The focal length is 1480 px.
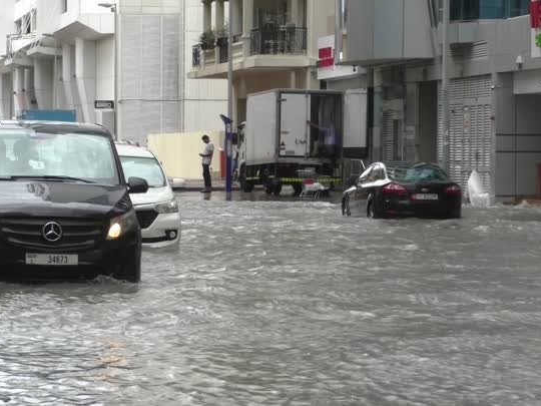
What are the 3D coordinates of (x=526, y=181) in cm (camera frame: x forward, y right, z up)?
(3782, 652, 54)

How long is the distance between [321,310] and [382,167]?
57.1ft

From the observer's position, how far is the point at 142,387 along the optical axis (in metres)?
8.83

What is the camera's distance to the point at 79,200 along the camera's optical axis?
14.6m

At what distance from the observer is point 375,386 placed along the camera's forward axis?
8.96 metres

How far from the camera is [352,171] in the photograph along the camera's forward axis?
4883cm

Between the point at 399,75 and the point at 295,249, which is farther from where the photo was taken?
the point at 399,75

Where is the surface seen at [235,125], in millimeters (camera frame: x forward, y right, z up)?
(66055, -1540, 3436)

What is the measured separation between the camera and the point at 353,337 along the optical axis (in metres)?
11.3

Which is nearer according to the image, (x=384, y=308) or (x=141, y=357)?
(x=141, y=357)

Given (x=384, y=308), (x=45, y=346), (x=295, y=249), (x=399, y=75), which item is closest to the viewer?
(x=45, y=346)

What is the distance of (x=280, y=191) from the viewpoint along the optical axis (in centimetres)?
4588

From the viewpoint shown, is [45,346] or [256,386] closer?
[256,386]

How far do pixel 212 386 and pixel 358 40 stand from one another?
3558 centimetres

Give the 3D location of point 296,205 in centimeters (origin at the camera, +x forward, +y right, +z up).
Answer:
(3763, 65, -5)

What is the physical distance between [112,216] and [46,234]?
702 millimetres

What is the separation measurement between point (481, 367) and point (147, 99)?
67079 millimetres

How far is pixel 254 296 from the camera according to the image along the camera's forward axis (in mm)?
14531

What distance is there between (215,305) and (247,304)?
33 cm

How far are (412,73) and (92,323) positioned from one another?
1316 inches

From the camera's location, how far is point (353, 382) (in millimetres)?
9089

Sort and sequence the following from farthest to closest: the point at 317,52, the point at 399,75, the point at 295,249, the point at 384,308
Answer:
the point at 317,52, the point at 399,75, the point at 295,249, the point at 384,308

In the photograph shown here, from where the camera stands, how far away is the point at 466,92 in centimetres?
4056
